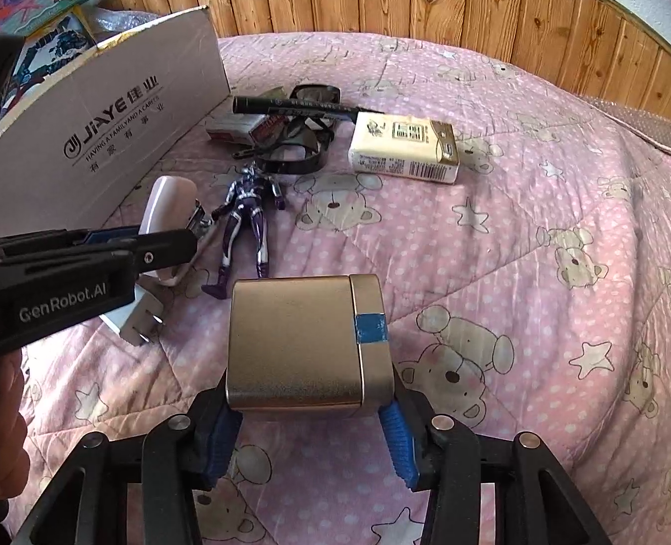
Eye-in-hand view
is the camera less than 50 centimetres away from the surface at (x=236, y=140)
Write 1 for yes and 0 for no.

1

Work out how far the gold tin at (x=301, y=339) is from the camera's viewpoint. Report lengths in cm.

9.7 centimetres.

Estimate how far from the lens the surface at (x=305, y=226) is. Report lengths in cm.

18.8 centimetres.

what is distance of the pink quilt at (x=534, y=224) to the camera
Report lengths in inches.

7.3 inches.

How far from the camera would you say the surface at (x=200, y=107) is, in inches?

10.4 inches.

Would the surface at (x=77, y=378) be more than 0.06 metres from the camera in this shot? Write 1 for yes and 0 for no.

1

